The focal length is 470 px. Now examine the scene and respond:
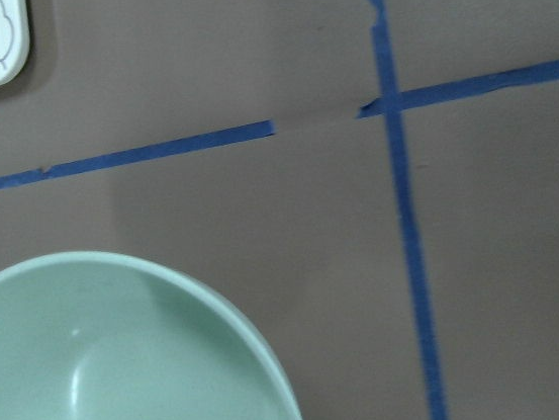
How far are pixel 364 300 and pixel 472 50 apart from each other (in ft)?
0.491

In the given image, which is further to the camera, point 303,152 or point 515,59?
point 303,152

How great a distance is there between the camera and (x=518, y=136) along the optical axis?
9.65 inches

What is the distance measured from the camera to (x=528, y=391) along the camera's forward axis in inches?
9.78

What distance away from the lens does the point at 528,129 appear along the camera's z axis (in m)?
0.243

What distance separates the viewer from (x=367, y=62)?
0.270m

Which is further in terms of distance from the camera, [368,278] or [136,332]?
[368,278]

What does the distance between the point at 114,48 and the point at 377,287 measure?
0.803ft

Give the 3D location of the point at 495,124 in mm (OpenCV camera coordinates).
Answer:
(113, -45, 248)

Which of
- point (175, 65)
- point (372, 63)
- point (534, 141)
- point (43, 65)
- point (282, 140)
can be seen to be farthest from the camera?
point (43, 65)

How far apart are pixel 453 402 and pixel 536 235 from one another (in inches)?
3.98

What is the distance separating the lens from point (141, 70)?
1.062ft

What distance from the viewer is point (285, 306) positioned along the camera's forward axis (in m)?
0.294

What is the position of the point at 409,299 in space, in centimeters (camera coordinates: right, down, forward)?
(7.3, 5.0, 26.7)

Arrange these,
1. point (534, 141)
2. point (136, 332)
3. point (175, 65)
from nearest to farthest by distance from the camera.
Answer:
point (136, 332), point (534, 141), point (175, 65)

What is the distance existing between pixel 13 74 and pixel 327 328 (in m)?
0.305

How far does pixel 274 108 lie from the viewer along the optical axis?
29.1 cm

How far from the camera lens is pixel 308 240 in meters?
0.287

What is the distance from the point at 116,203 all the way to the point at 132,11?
0.136 m

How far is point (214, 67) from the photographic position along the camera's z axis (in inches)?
11.96

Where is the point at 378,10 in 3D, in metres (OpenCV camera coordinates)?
(0.056, -0.113, 0.266)

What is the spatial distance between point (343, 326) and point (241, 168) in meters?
0.116

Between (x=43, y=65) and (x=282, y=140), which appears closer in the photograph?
(x=282, y=140)
